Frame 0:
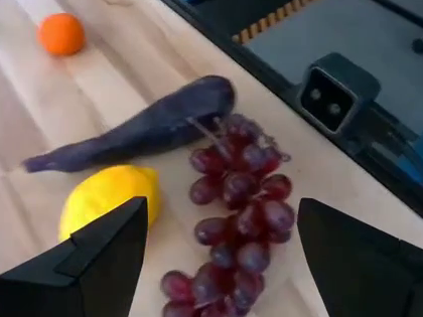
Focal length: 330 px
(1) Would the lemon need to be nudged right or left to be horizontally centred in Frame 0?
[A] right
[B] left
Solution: [A] right
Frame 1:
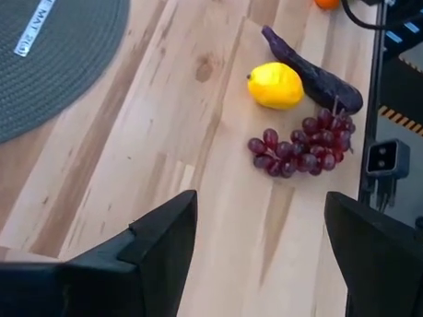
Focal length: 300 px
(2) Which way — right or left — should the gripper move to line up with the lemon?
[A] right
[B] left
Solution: [A] right
